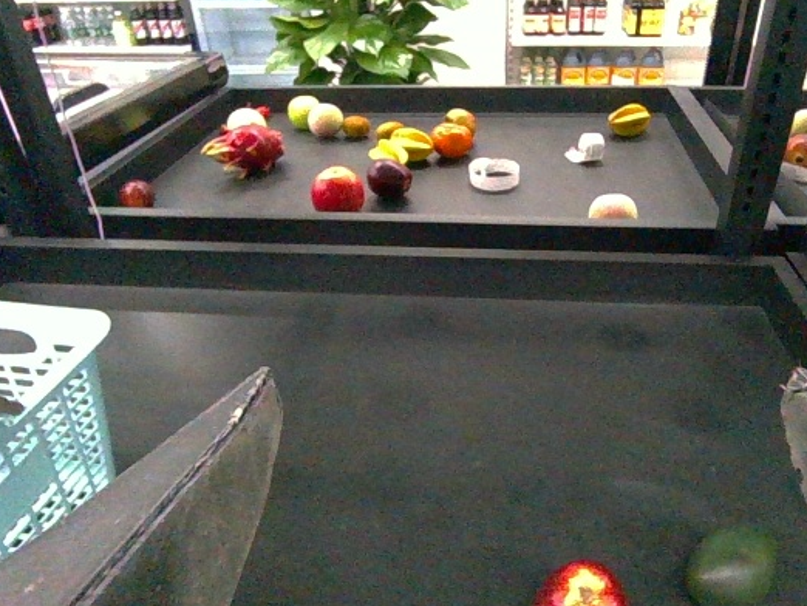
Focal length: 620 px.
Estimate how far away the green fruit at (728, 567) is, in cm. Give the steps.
Physical size ≈ 6.6 cm
Edges: (687, 567), (775, 567)
Size in pixels = 775 - 687 = 88 px
Distance from the camera = focal length * physical size / size in pixels = 620 * 6.6 / 88 = 46.5 cm
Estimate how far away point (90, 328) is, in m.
0.508
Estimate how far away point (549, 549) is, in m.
0.552
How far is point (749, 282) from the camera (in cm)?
82.9
